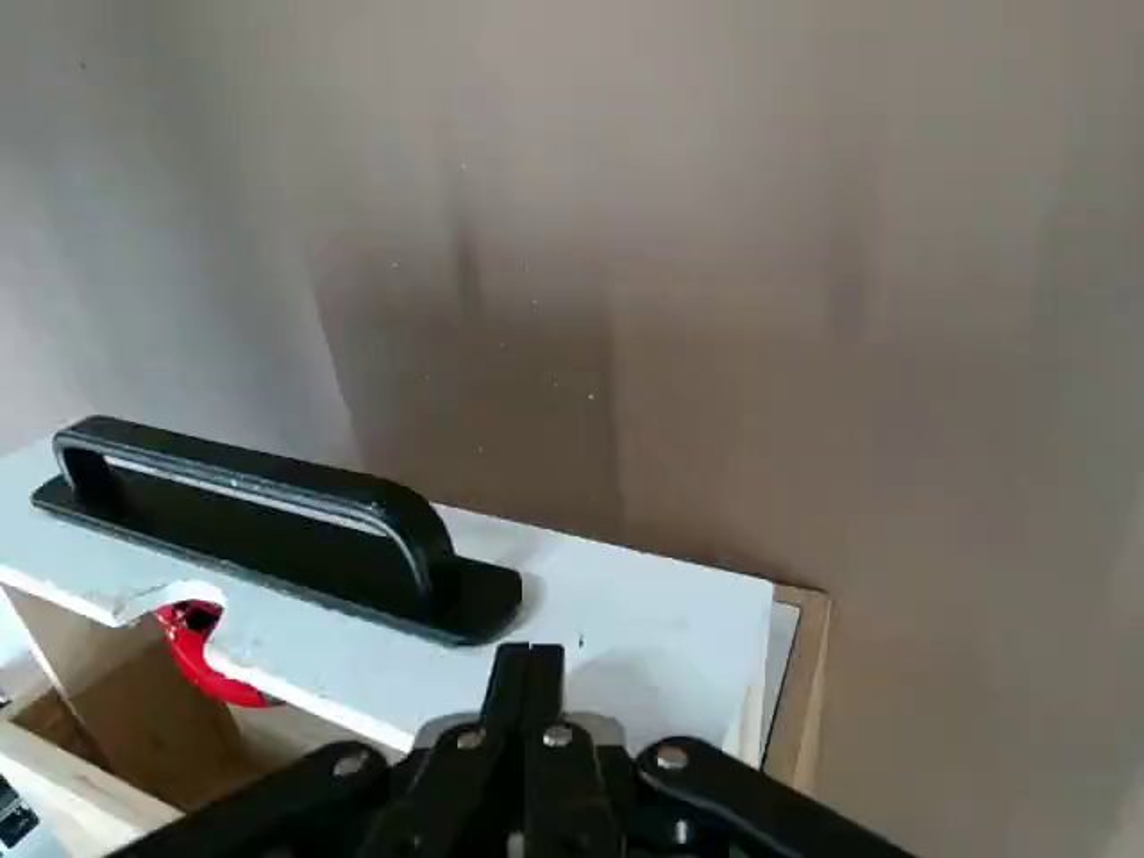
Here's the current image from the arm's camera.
depth of the black handle @ (251,519) ... 0.221 meters
estimated width of the black handle @ (251,519) ... 0.037 meters
